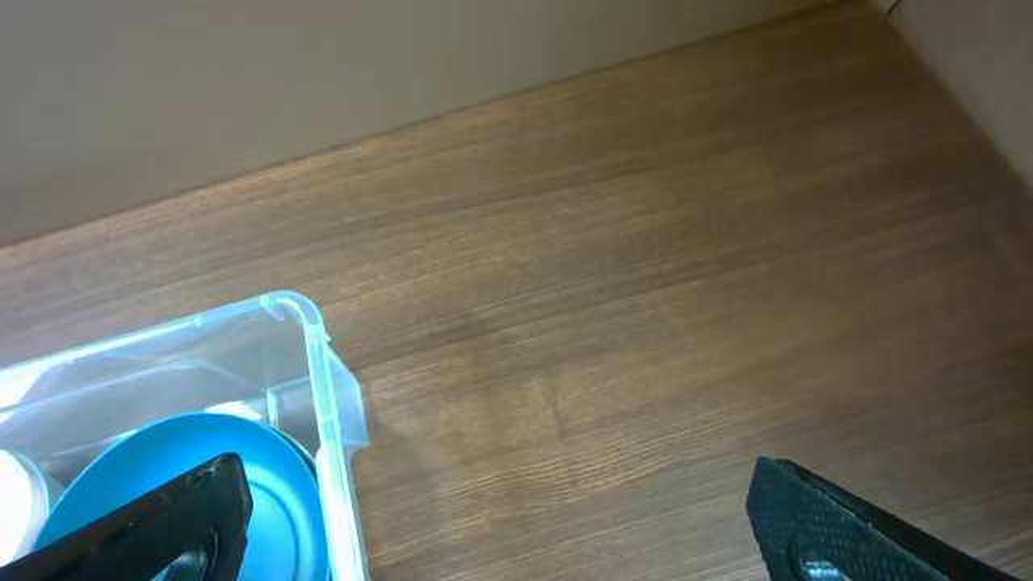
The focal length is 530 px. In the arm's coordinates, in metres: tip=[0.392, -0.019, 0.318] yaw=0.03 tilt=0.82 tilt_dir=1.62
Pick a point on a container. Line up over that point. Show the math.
Container: at (242, 362)
Spot straight below the gripper: (520, 501)
Error right in the image ≈ -0.198 m
Error up in the image ≈ 0.089 m
Image right, in the arm's axes = (cos(yaw), sin(yaw)) = (cos(0.03), sin(0.03)) = (1.000, 0.030)
Image up, in the arm's axes = (-sin(yaw), cos(yaw)) = (-0.030, 1.000)
Move = error right · image right + error up · image up = -0.198 · (1.000, 0.030) + 0.089 · (-0.030, 1.000) = (-0.201, 0.083) m
Target = tip + move = (0.392, -0.019) + (-0.201, 0.083) = (0.191, 0.064) m
Distance to move = √((-0.201)² + 0.083²) = 0.217 m
Already lined up (within 0.02 m)? 0.217 ≥ 0.02, so no
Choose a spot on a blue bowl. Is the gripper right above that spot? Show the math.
Blue bowl: at (178, 443)
Spot straight below the gripper: (520, 501)
Error right in the image ≈ -0.244 m
Error up in the image ≈ 0.034 m
Image right, in the arm's axes = (cos(yaw), sin(yaw)) = (cos(0.03), sin(0.03)) = (1.000, 0.030)
Image up, in the arm's axes = (-sin(yaw), cos(yaw)) = (-0.030, 1.000)
Move = error right · image right + error up · image up = -0.244 · (1.000, 0.030) + 0.034 · (-0.030, 1.000) = (-0.245, 0.027) m
Target = tip + move = (0.392, -0.019) + (-0.245, 0.027) = (0.147, 0.008) m
Distance to move = √((-0.245)² + 0.027²) = 0.246 m
Lined up (within 0.02 m)? 0.246 ≥ 0.02, so no
